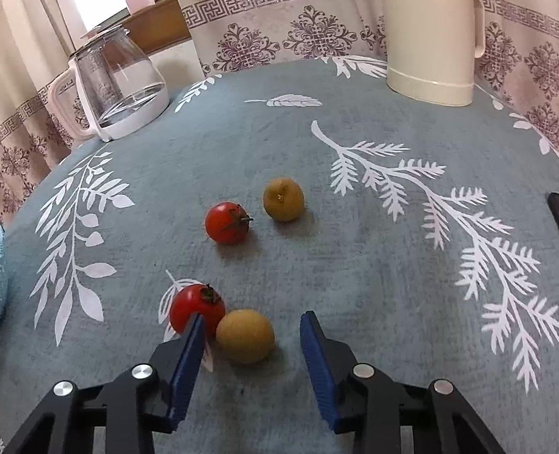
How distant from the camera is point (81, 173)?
12.73 inches

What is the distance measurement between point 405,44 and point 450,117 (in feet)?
0.333

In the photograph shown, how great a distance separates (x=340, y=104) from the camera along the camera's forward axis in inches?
11.00

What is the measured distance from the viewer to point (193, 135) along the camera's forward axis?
299 millimetres

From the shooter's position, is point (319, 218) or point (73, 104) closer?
point (319, 218)

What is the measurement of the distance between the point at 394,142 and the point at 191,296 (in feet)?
0.653

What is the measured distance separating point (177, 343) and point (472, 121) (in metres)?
0.329

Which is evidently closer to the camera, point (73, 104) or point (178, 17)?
point (178, 17)

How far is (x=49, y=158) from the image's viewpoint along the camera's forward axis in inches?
23.15

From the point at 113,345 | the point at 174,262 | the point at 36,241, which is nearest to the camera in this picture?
the point at 113,345

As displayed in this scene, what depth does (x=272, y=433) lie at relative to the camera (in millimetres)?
94

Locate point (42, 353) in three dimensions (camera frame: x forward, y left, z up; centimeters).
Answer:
(13.3, 17.7, -9.2)

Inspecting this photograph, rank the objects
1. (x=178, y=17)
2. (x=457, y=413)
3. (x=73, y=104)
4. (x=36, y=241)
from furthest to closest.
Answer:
1. (x=73, y=104)
2. (x=178, y=17)
3. (x=36, y=241)
4. (x=457, y=413)

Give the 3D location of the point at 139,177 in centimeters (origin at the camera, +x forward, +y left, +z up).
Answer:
(26.5, 14.8, 5.5)

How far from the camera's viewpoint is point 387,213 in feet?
0.545

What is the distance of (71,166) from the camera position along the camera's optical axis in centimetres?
35.9

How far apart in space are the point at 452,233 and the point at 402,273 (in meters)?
0.047

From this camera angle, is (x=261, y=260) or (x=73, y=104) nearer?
(x=261, y=260)

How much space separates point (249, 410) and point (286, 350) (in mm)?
34

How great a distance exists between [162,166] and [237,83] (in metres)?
0.230

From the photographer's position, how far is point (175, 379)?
70 millimetres

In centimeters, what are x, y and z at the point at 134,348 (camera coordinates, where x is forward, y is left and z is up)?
(13.2, 8.3, -7.0)

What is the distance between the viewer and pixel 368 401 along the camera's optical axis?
62mm
